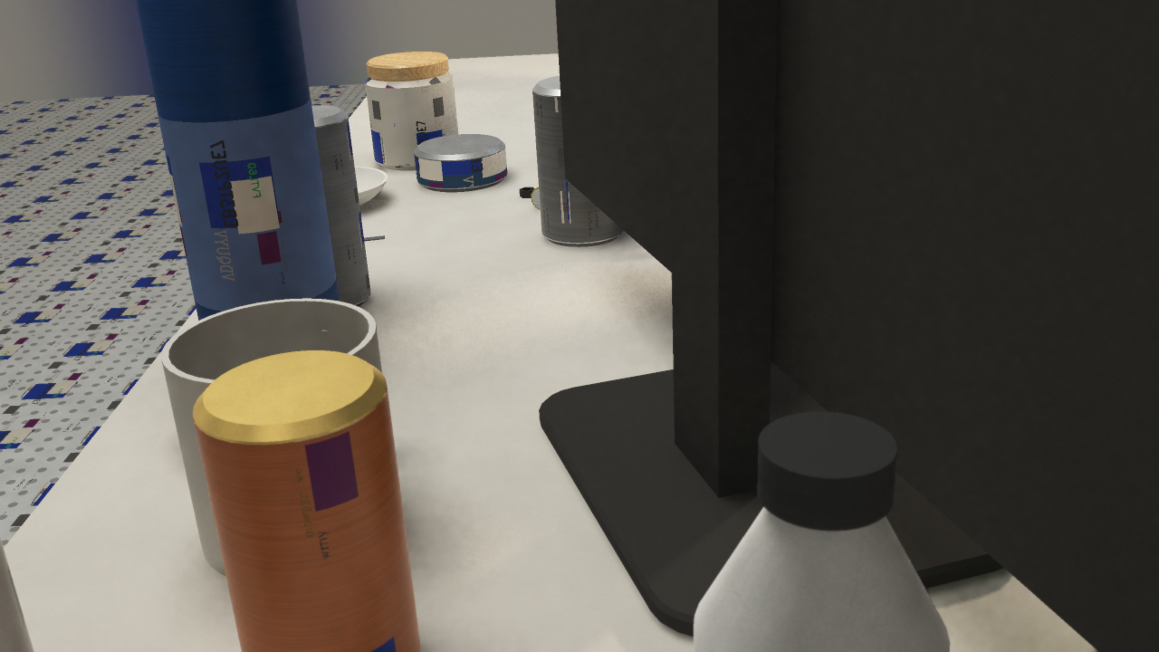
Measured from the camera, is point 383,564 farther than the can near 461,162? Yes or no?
No.
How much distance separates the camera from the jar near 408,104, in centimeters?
About 108.2 centimetres.
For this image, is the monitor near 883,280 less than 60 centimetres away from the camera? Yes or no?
Yes.
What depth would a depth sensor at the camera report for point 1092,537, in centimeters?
About 31.6 centimetres.
